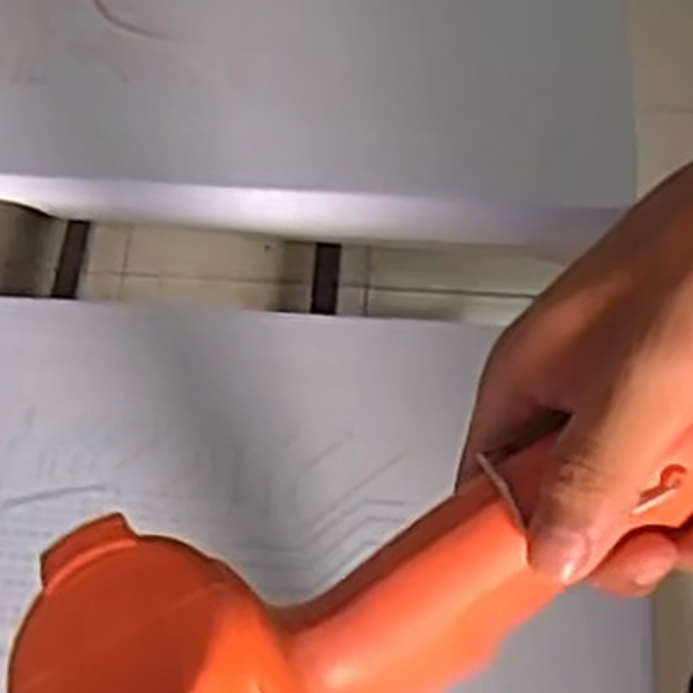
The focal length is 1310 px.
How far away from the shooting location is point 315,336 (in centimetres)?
60.9

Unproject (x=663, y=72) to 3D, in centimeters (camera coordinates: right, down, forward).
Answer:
(51.8, -44.8, 212.9)

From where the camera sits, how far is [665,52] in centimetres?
211.1

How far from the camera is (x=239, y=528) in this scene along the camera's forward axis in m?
0.566

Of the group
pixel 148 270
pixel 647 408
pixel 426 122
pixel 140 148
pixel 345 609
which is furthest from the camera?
pixel 148 270

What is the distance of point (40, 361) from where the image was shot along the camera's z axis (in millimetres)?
604

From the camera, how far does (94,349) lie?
0.605 m

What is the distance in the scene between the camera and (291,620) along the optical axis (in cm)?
35.1

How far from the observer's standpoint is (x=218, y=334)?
2.000 ft

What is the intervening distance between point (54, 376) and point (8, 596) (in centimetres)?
10.3

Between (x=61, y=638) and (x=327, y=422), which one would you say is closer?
(x=61, y=638)

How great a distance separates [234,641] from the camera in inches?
12.38

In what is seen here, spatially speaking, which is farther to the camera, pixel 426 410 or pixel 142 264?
pixel 142 264

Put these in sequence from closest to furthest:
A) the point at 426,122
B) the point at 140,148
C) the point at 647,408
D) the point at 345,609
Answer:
1. the point at 647,408
2. the point at 345,609
3. the point at 140,148
4. the point at 426,122

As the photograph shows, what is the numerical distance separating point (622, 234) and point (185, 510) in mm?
289

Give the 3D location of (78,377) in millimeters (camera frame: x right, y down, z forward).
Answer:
(-124, 14, 600)

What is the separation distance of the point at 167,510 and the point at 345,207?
0.183 m

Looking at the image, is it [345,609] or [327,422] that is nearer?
[345,609]

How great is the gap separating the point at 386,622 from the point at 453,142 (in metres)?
0.432

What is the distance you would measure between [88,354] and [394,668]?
29.9 centimetres

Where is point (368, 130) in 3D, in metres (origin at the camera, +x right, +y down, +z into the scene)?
(0.012, -0.120, 0.717)

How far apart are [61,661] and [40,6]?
1.603 feet

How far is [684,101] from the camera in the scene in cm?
214.5
